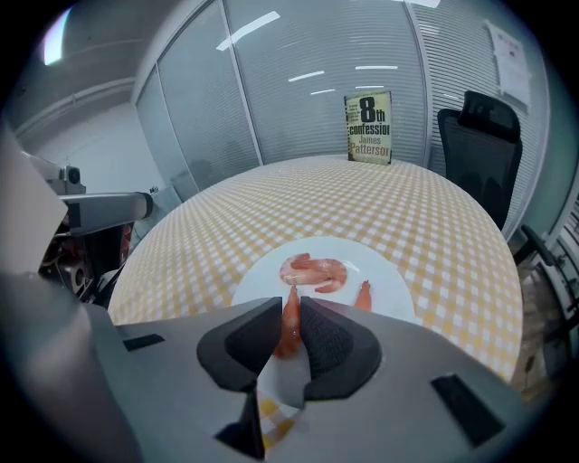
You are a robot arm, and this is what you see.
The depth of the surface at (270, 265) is 5.7 inches.
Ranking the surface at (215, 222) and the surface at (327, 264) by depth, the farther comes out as the surface at (215, 222).
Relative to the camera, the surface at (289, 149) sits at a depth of 32.9 inches.
